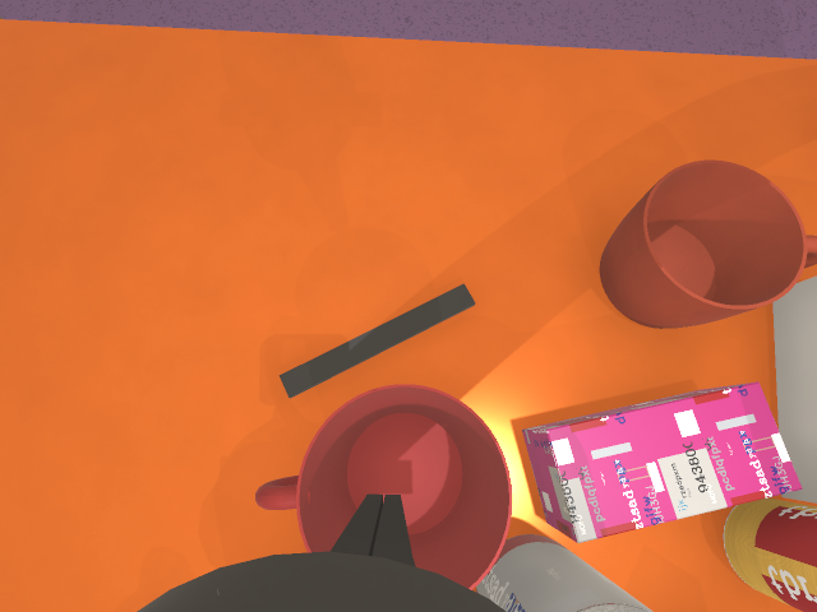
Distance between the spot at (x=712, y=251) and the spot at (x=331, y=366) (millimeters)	269
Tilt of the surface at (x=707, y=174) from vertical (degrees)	0
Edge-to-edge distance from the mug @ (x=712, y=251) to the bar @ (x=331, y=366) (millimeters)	88
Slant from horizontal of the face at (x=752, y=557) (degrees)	90
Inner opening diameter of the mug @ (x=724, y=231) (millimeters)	84
